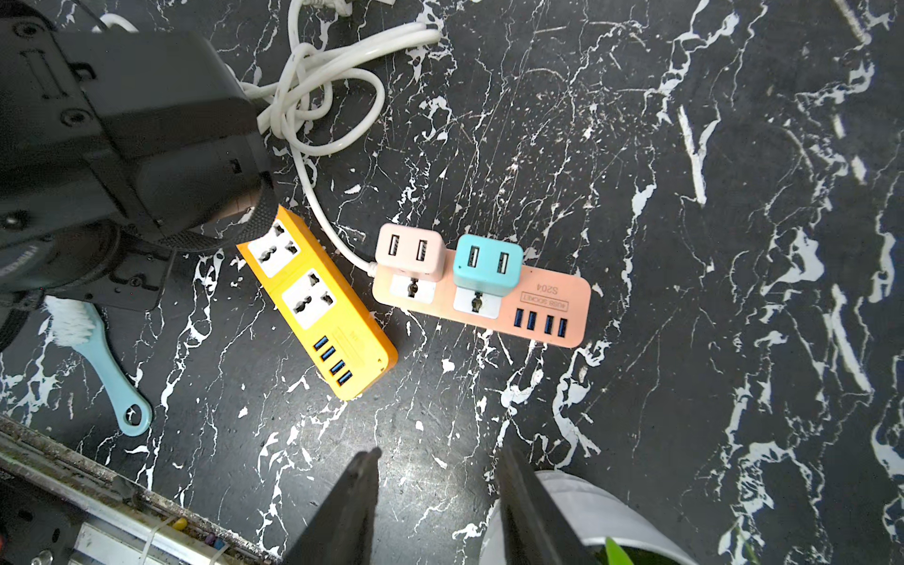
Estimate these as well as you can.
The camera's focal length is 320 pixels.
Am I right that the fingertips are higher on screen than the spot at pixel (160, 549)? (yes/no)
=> yes
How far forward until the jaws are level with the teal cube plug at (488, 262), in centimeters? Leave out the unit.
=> 11.3
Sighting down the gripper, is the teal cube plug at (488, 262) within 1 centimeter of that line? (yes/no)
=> no
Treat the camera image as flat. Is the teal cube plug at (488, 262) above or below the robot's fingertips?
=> above
